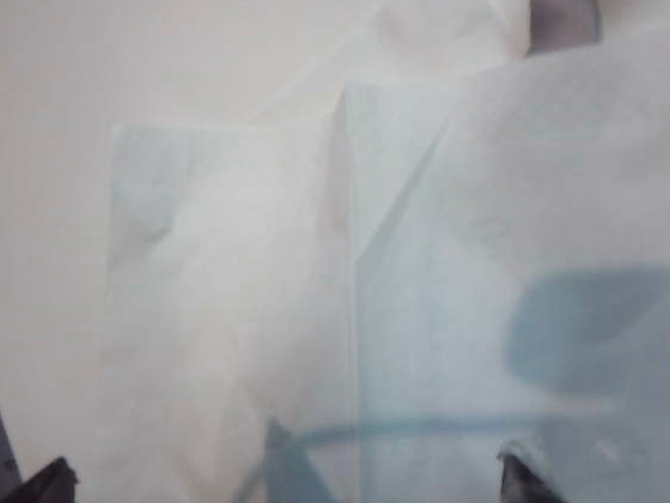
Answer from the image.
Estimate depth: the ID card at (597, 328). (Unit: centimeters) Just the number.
12.7
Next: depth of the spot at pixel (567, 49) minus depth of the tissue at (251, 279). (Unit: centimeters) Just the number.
-3.8
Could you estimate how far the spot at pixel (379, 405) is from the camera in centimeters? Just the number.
14.7
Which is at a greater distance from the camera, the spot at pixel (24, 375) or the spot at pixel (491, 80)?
spot at pixel (24, 375)
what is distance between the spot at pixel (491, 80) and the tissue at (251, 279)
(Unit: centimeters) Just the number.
9.1
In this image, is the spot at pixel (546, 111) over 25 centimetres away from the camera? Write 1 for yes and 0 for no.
0
